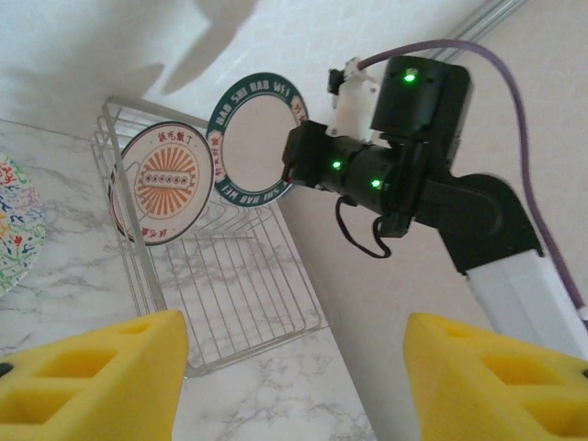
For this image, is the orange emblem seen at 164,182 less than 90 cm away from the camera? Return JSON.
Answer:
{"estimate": true}
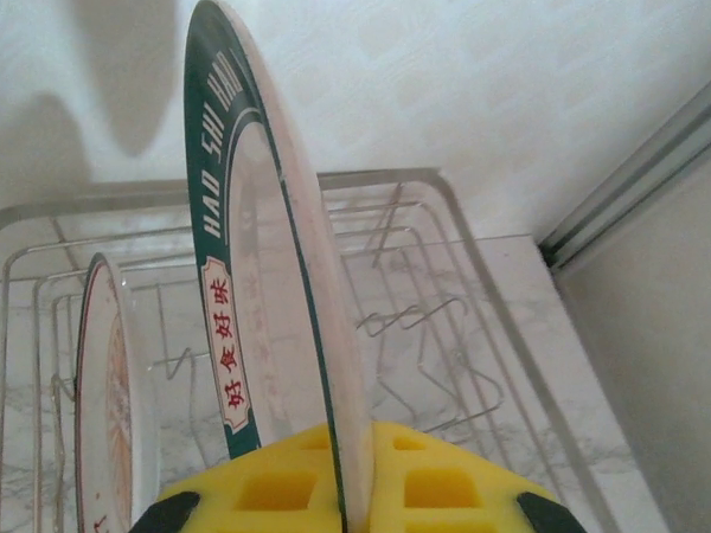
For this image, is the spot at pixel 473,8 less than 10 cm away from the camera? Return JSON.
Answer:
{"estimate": false}
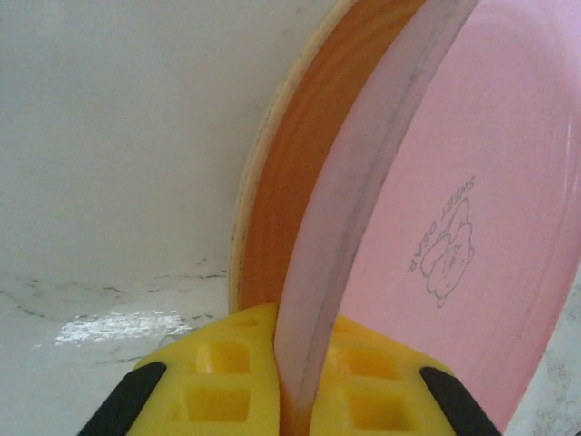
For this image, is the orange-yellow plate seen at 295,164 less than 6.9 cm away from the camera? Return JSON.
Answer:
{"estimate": false}
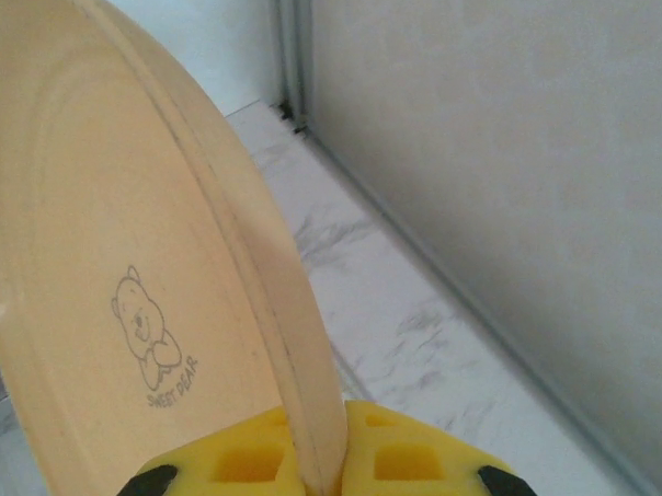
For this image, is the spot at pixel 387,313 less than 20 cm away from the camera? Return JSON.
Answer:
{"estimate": false}
